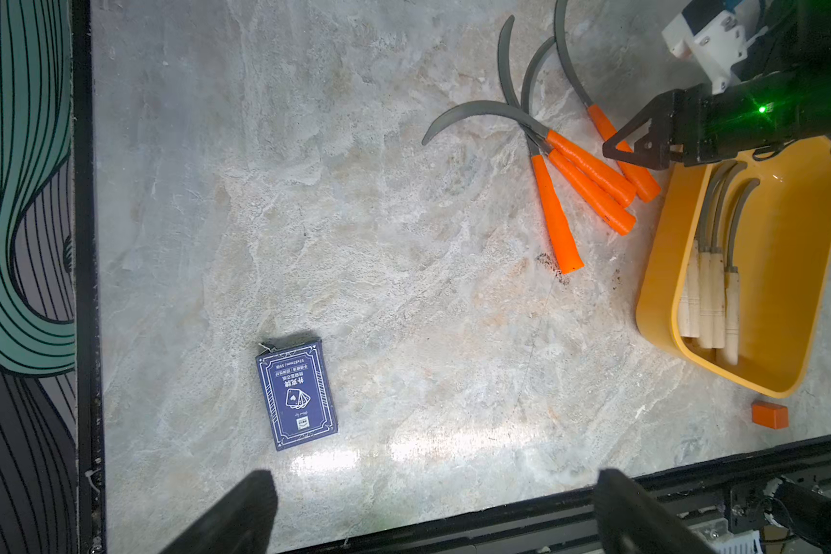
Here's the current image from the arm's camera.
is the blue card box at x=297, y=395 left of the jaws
yes
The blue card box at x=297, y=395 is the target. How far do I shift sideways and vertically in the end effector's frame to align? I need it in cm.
Left: 13.5 cm / down: 14.0 cm.
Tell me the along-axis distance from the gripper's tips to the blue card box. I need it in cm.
18.6 cm.
